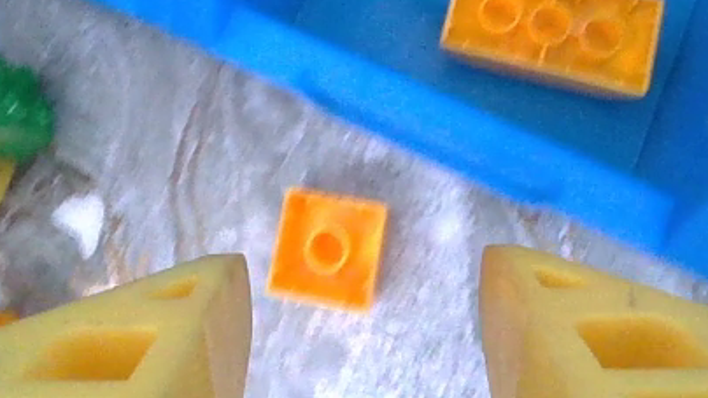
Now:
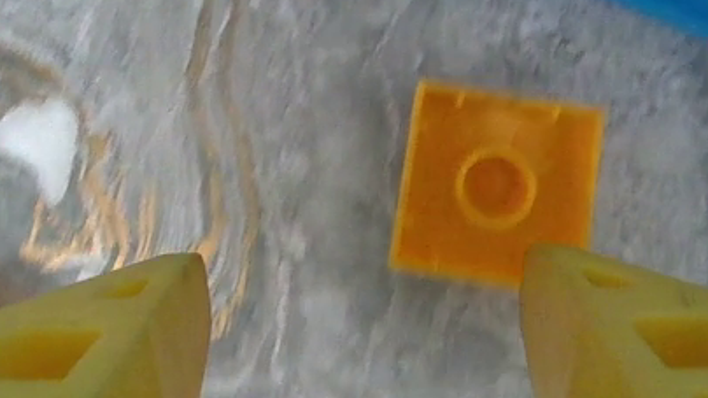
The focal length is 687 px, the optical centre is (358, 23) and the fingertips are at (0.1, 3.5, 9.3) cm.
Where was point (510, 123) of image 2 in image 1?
[335, 214]
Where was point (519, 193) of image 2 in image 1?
[339, 254]
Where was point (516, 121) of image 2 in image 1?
[337, 213]
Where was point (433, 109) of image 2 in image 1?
[294, 205]
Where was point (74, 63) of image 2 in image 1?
[105, 173]
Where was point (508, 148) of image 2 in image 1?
[334, 228]
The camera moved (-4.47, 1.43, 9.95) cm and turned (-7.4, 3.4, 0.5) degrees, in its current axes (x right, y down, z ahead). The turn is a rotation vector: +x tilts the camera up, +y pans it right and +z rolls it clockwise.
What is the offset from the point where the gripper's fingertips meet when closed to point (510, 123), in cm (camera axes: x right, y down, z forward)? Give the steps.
Same point in image 1: (335, 214)
Lens distortion: small
With the camera's turn undone = (335, 214) rotated by (7.4, -3.4, -0.5) degrees = (296, 122)
Shift in x = 296 − 510 = -214 px
Pixels from centre = 296 − 358 = -62 px
Depth = (focal length × move right − pixels from centre × move ahead) ÷ shift = (687 × (-4.47) − (-62) × 9.95) ÷ (-214) = (-3070.89 − (-616.9)) ÷ (-214) = -2453.99 ÷ (-214) = 11.5 cm
Right of the camera = (x − centre x) × depth ÷ focal length = (510 − 358) × 11.5 ÷ 687 = 2.5 cm
Down from the camera = (y − centre y) × depth ÷ focal length = (123 − 23) × 11.5 ÷ 687 = 1.7 cm
Offset = (right, down, depth) − fingertips = (2.5, 1.7, 11.5) − (0.1, 3.5, 9.3) = (2.4, -1.8, 2.2) cm
Would closing now pinch that exact spot? no
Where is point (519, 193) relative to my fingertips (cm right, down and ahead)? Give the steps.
Same point in image 1: (339, 254)
Lens distortion: small
With the camera's turn undone = (339, 254) rotated by (7.4, -3.4, -0.5) degrees = (301, 160)
Shift in x = 301 − 519 = -218 px
Pixels from centre = 301 − 358 = -57 px
Depth = (focal length × move right − pixels from centre × move ahead) ÷ shift = (687 × (-4.47) − (-57) × 9.95) ÷ (-218) = (-3070.89 − (-567.15)) ÷ (-218) = -2503.74 ÷ (-218) = 11.5 cm
Right of the camera = (x − centre x) × depth ÷ focal length = (519 − 358) × 11.5 ÷ 687 = 2.7 cm
Down from the camera = (y − centre y) × depth ÷ focal length = (193 − 23) × 11.5 ÷ 687 = 2.8 cm
Offset = (right, down, depth) − fingertips = (2.7, 2.8, 11.5) − (0.1, 3.5, 9.3) = (2.6, -0.7, 2.2) cm
Would closing now pinch that exact spot? no
